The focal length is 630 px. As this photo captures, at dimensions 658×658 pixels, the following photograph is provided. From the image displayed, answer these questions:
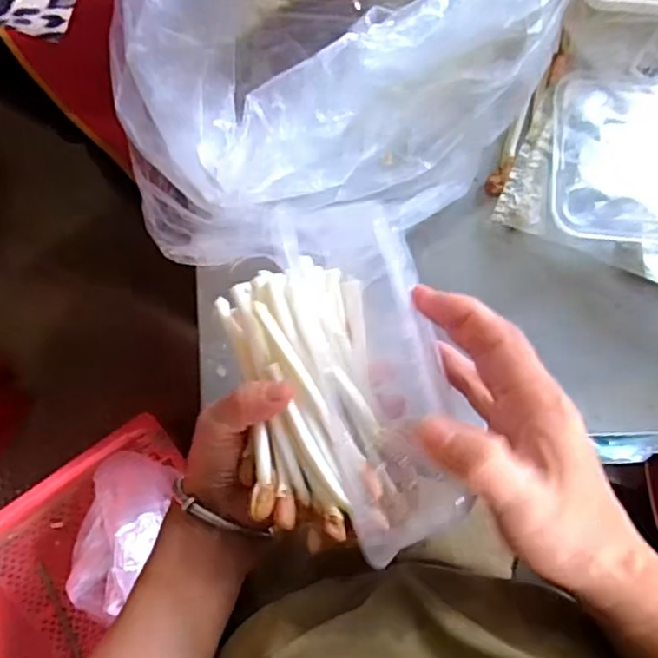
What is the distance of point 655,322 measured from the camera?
464 millimetres

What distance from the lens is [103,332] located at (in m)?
1.383

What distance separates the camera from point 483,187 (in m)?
0.461

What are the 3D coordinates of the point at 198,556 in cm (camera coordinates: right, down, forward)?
(-7.3, 12.9, 33.4)

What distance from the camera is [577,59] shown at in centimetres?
46.5

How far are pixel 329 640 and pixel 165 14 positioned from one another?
0.379 metres

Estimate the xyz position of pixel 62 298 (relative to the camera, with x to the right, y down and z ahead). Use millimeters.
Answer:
(-575, -54, 1350)

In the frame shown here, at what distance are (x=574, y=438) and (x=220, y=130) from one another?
269mm

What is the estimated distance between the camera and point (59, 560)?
125.7 centimetres

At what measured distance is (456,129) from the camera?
0.407 metres

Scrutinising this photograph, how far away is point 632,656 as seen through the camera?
274mm

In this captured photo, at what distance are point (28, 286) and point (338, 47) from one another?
1.171m

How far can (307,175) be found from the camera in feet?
1.298

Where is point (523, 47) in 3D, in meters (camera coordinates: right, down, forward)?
(0.113, -0.160, 0.402)

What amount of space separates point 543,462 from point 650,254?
0.240m

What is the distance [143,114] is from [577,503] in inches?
13.26

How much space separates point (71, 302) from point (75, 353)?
111mm

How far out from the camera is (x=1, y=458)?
1.293 metres
